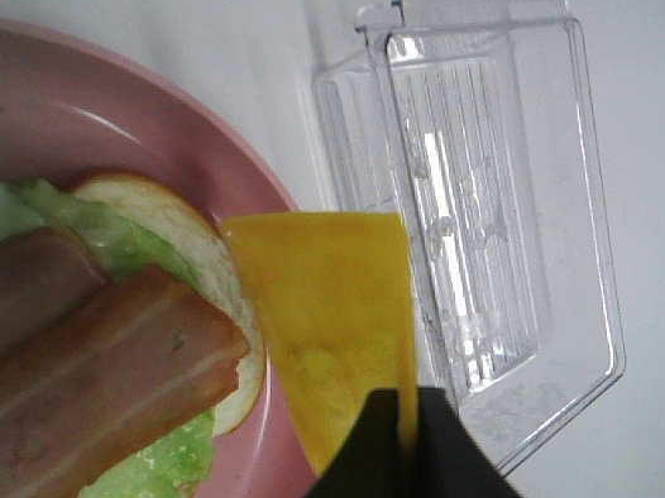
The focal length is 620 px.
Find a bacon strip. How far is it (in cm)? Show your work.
Pixel: (144, 357)
Opposite edges: (27, 342), (122, 458)
Apparent size = sqrt((122 - 27)**2 + (458 - 342)**2) = 150 px
Real size ~ 4.1 cm
Distance from the camera = focal length * real size / apparent size = 620 * 4.1 / 150 = 16.9 cm
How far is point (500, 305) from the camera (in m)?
0.34
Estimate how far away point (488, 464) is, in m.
0.09
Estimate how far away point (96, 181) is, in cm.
18.1
